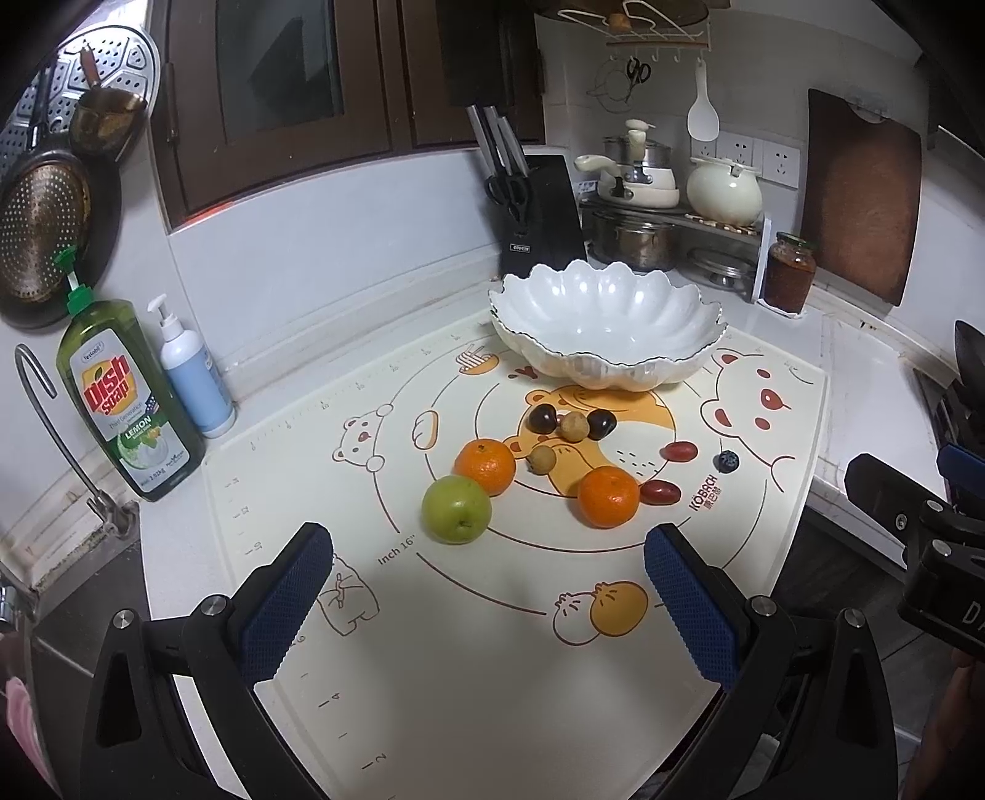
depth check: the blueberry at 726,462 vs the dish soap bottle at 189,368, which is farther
the dish soap bottle
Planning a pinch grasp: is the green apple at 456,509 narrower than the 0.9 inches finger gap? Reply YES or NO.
NO
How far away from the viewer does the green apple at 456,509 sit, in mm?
243 millimeters
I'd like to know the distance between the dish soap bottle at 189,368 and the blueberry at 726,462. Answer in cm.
55.0 centimeters
